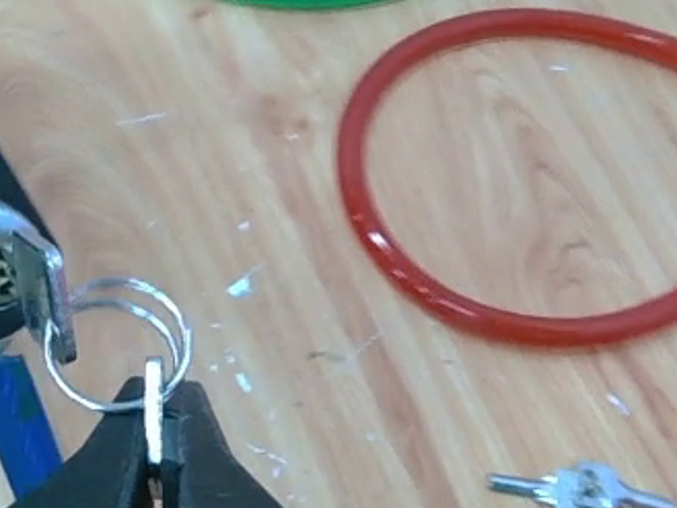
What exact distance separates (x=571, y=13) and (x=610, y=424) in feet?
0.656

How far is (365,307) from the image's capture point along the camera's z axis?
377 mm

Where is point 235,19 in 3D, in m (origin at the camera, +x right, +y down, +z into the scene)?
(-0.051, -0.114, 0.431)

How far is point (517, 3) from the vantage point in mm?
461

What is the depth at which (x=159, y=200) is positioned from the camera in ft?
1.256

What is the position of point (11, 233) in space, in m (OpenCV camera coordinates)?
(-0.052, -0.003, 0.136)

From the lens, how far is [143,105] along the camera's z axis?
0.402m

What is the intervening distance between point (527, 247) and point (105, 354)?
188mm

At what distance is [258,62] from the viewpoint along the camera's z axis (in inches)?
16.61

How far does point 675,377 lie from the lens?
387 mm

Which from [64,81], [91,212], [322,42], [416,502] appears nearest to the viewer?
[416,502]

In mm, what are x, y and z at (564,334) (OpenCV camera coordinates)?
(90, 33, 376)

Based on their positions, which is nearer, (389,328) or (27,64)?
(389,328)

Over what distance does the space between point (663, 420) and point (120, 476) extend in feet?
1.062

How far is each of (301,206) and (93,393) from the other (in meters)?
0.122

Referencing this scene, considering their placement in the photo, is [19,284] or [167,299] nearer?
[19,284]

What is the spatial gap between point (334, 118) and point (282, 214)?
57 millimetres

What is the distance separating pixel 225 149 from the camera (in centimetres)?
39.9

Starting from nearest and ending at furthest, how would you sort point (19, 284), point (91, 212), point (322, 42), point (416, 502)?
1. point (19, 284)
2. point (416, 502)
3. point (91, 212)
4. point (322, 42)

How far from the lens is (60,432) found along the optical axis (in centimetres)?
33.2

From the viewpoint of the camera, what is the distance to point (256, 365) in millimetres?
358

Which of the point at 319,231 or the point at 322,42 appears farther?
the point at 322,42

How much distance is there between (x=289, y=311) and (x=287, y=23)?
0.492ft
